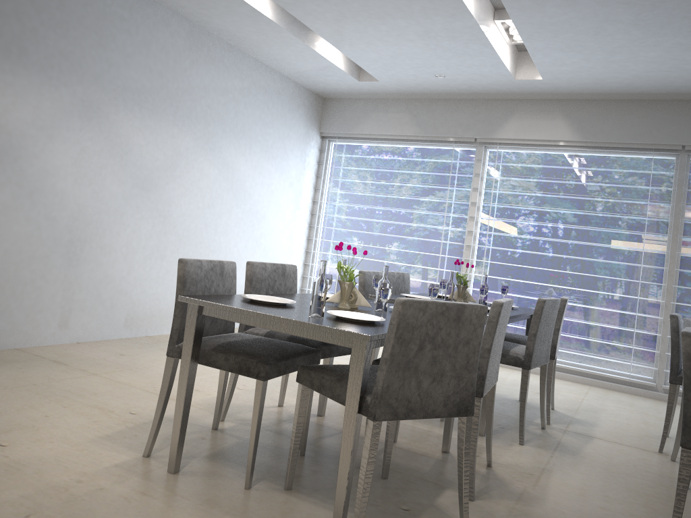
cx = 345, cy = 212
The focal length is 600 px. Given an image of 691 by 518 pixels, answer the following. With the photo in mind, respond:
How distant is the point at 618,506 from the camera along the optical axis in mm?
2405

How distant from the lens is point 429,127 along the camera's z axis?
6.04 meters

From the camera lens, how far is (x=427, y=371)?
1.89 metres

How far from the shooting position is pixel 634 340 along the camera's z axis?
5.13 meters

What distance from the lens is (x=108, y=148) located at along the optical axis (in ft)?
13.6

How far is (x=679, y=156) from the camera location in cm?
511

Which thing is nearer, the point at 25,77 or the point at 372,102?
the point at 25,77

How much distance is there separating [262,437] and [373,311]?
0.77m

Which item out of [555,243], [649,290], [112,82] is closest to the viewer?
[112,82]

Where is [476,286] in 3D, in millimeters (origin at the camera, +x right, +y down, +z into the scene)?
(1278, 723, 5809)

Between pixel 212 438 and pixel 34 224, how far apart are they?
200 centimetres

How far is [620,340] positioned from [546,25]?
2875 millimetres

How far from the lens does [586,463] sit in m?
2.91

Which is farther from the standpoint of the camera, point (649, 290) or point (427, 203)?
point (427, 203)

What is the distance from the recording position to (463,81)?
17.5ft

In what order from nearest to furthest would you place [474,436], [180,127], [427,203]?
[474,436]
[180,127]
[427,203]

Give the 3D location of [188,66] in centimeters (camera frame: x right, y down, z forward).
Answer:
(-125, -116, 476)

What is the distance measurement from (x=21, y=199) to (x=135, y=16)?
1.53m

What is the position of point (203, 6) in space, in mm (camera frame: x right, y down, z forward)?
(-1043, -1511, 4381)

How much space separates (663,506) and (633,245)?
3.13 meters

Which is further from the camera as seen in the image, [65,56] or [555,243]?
[555,243]

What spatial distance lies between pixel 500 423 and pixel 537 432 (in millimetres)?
206

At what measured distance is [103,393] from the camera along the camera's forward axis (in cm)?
299
